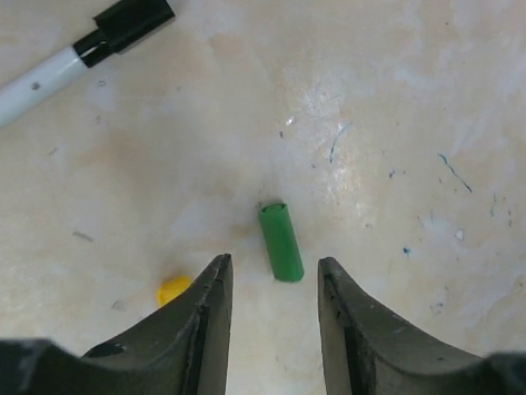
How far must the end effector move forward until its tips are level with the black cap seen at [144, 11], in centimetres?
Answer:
Around 5.4 centimetres.
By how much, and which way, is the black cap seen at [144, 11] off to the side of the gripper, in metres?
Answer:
Left 0.043 metres.
